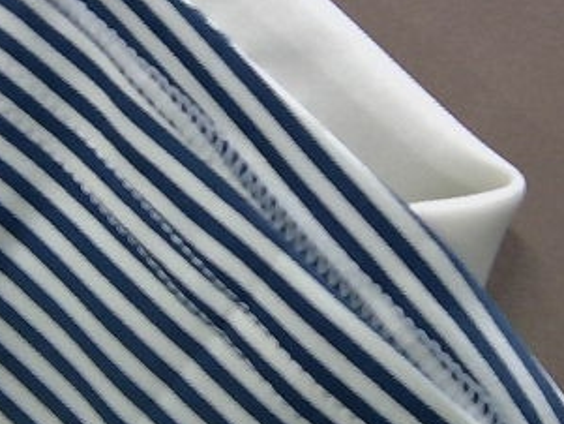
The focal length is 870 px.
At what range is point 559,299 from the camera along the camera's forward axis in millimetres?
160

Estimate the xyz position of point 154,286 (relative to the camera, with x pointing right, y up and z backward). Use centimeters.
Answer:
(-2.3, -1.3, -15.3)

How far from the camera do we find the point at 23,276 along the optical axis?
15.5 centimetres

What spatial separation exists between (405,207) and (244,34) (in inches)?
1.72

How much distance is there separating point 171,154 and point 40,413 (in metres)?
0.052

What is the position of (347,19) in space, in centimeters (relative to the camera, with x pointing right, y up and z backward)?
(1.2, 3.5, -16.3)

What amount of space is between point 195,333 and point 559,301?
0.067 metres

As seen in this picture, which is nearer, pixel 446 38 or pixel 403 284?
pixel 403 284

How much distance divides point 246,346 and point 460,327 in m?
0.037

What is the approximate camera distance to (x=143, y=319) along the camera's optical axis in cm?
15.2

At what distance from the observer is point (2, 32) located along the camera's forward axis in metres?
0.161

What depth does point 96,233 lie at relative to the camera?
156 mm

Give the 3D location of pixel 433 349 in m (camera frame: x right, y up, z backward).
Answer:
(0.026, -0.023, -0.146)

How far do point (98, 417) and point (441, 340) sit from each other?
0.061m

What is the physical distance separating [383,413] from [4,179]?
0.260 ft

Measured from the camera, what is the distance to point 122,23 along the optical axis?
16.0cm

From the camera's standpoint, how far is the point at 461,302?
0.147 meters

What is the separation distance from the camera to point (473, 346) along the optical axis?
5.82 inches

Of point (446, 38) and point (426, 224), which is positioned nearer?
point (426, 224)

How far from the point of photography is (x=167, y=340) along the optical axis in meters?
0.151
